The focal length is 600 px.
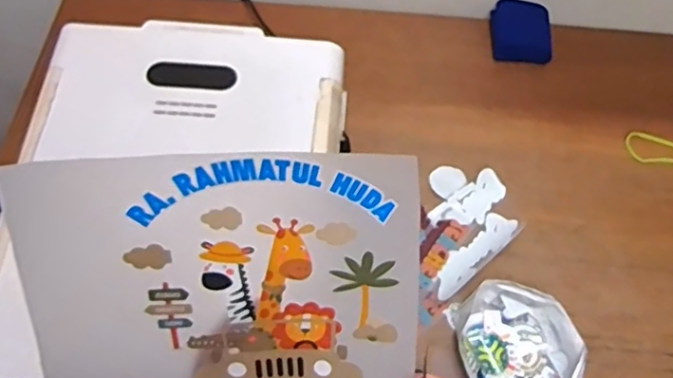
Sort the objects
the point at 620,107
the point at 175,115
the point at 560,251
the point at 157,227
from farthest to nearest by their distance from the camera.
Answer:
the point at 620,107, the point at 560,251, the point at 175,115, the point at 157,227

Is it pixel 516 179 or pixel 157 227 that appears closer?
pixel 157 227

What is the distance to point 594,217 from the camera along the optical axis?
96.3cm

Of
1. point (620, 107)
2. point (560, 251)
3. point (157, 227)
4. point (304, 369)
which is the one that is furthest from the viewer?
point (620, 107)

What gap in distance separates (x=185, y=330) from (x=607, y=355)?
0.71m

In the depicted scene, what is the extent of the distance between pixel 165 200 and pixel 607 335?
76.5 cm

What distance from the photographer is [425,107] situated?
42.14 inches

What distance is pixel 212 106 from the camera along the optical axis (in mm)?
864

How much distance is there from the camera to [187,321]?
0.35 m

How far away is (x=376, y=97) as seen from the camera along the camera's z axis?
3.545 feet

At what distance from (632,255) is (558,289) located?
14.0cm

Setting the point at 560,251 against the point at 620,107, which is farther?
the point at 620,107

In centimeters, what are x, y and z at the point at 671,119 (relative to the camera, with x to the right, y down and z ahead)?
(60.5, -12.6, 104.7)

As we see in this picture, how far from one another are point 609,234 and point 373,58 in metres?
0.52

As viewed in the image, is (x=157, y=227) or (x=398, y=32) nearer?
(x=157, y=227)

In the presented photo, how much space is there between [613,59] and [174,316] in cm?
104.1

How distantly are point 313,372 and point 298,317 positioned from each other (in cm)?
4.2

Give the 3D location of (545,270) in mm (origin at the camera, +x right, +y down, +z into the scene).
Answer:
(331, 128, 925)

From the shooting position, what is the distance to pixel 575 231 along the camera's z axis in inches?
37.58

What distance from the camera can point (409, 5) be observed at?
117.7 cm

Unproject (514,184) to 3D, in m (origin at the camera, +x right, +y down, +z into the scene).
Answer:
(0.295, -0.007, 0.979)

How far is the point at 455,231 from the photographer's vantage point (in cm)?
95.0

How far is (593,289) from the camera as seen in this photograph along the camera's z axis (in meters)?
0.91
